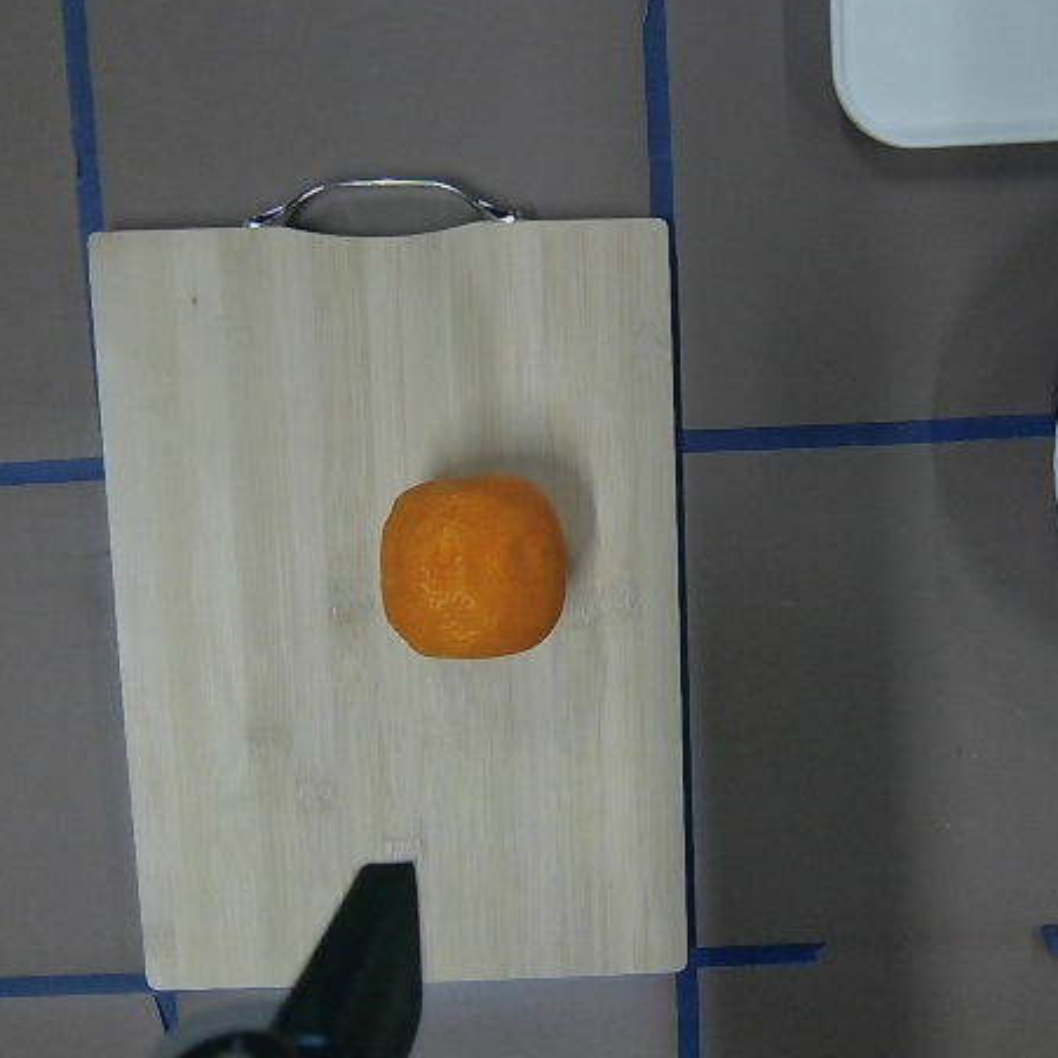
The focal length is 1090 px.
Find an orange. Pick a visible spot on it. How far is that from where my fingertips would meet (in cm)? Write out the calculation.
Where the fingertips would meet: at (740, 888), depth ≈ 16.0 cm
Orange: at (475, 547), depth ≈ 41.4 cm
Ahead = object depth − fingertip depth = 41.4 − 16.0 = 25.4 cm
Right of the fingertips ≈ -8.3 cm
Down from the fingertips ≈ -3.8 cm
Total distance = √(ahead² + right² + down²) = √(25.4² + (-8.3)² + (-3.8)²) = 27.0 cm
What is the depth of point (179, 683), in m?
0.464
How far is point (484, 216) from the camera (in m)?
0.459
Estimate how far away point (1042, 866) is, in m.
0.501
